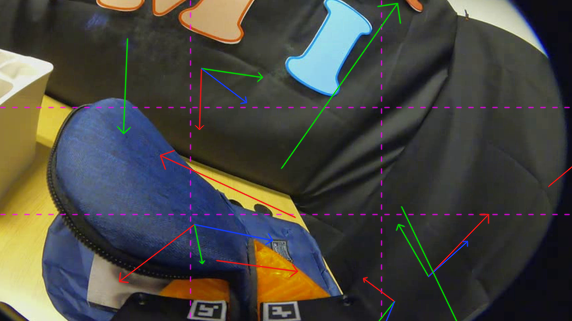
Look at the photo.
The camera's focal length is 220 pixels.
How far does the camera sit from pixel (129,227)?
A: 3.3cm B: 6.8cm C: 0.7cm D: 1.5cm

B

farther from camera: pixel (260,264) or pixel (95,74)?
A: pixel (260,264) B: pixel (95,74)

B

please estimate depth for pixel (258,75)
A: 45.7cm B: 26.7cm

A

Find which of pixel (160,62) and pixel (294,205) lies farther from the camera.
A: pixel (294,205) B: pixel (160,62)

A

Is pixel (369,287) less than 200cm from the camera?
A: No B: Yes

B

